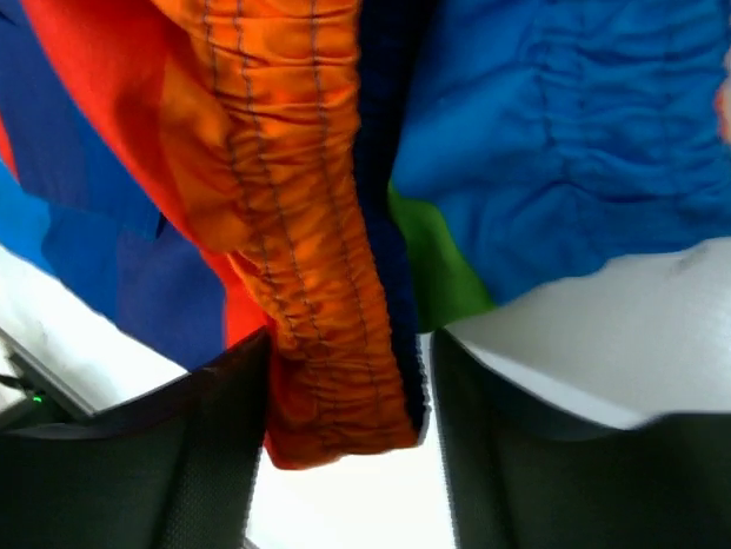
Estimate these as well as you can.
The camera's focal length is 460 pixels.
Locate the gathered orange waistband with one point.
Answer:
(320, 290)
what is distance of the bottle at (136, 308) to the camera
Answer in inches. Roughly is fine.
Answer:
can't see any bottle
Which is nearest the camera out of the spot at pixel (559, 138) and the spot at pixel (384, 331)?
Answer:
spot at pixel (559, 138)
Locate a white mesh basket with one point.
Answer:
not found
